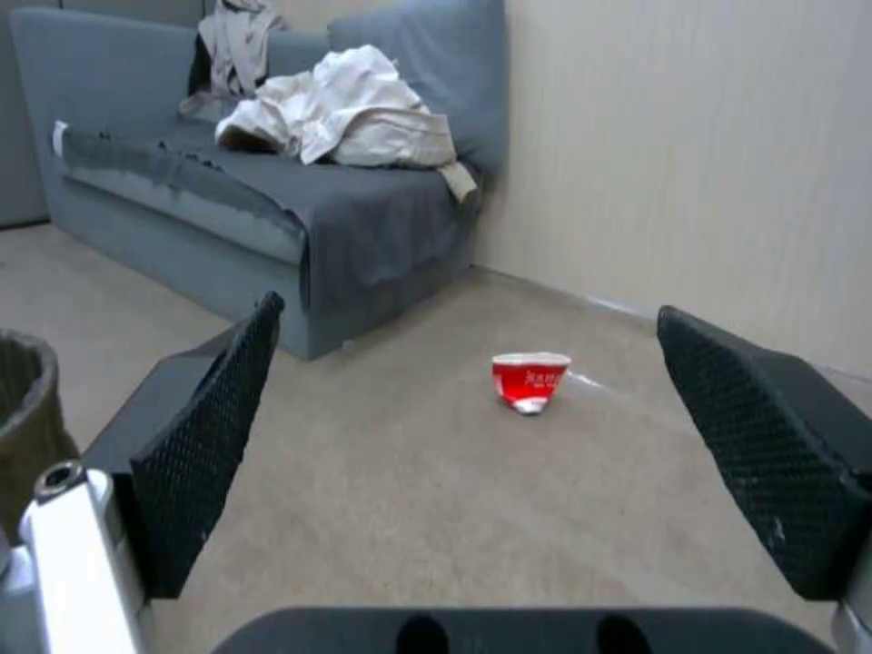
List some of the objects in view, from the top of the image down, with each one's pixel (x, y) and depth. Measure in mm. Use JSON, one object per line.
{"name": "beige cloth", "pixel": [235, 36], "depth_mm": 1693}
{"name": "blue cushion", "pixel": [452, 53], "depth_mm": 1280}
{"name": "blue sofa", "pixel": [94, 74], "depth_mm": 1543}
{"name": "white jacket", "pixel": [354, 107], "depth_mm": 1129}
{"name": "gray blanket", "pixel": [362, 230], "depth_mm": 968}
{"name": "red paper cup", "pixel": [526, 382], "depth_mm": 882}

